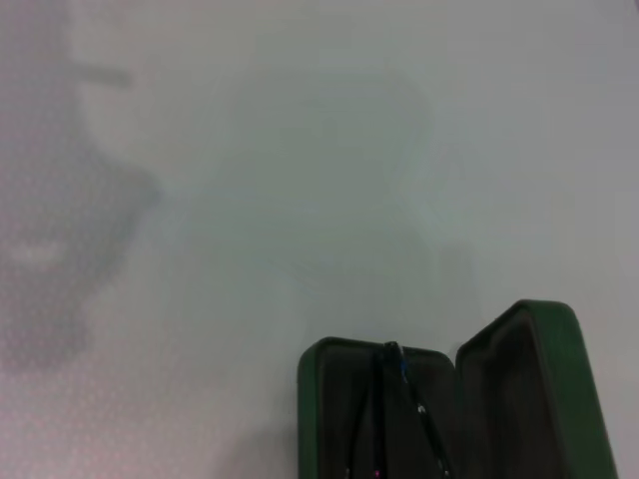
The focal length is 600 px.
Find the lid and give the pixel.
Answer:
(529, 390)

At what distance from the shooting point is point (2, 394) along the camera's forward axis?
0.599 feet

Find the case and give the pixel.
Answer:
(329, 400)
